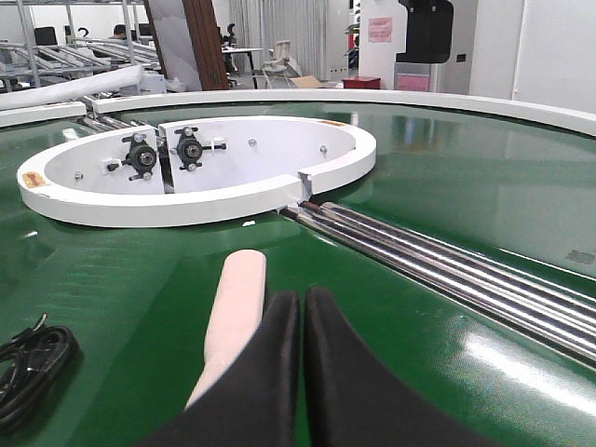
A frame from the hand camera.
Q1. need distance the broom at (234, 312) to pixel (372, 426)
Measure in inches. Round it.
A1. about 11 inches

Q2. Which of these two is further from the camera: the broom at (234, 312), pixel (24, 101)?
A2. pixel (24, 101)

Q3. Pixel (546, 418) to pixel (97, 283), how far (inches)? Round it.
A3. about 17 inches

Q4. Of pixel (372, 426) and pixel (99, 171), which is a longer way from the camera?
A4. pixel (99, 171)

Q5. For this image, determine the depth of pixel (173, 61). Measure in inches. Round it.
A5. about 87 inches

Q6. What's the distance to pixel (97, 283) from the camera position (inches)? Round it.
A6. about 19 inches

Q7. In this picture, how far from the camera is pixel (546, 418) (inches)? Round it.
A7. about 12 inches

